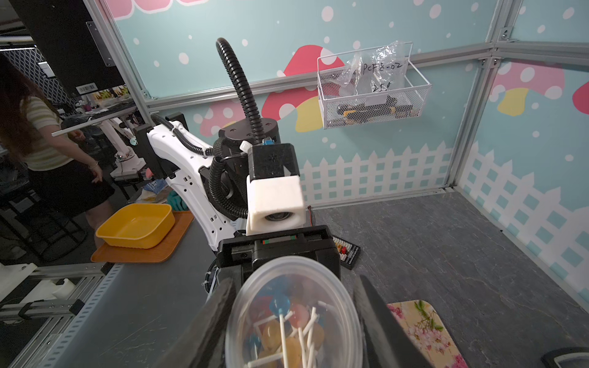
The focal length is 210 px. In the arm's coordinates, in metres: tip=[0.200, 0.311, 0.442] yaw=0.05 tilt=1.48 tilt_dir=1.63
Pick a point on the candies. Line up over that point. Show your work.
Candies: pixel (286, 325)
Where the gripper would land: (291, 295)
Gap right in the picture: about -0.003 m
Gap up in the picture: about -0.011 m
Picture right, in the arm's axes = (cos(yaw), sin(yaw)) = (cos(0.05), sin(0.05)) = (0.999, 0.050)
Picture up, in the arm's axes = (-sin(yaw), cos(yaw)) = (-0.050, 0.999)
Move = gap right * picture right + gap up * picture up = -0.003 * (0.999, 0.050) + (-0.011) * (-0.050, 0.999) = (-0.002, -0.011) m
Target = tip + move = (0.200, 0.311) + (-0.002, -0.011) = (0.198, 0.300) m
Distance to move = sqrt((-0.002)^2 + (-0.011)^2) = 0.011 m
Lined up before the move (within 0.02 m)? 0.011 < 0.02, so yes
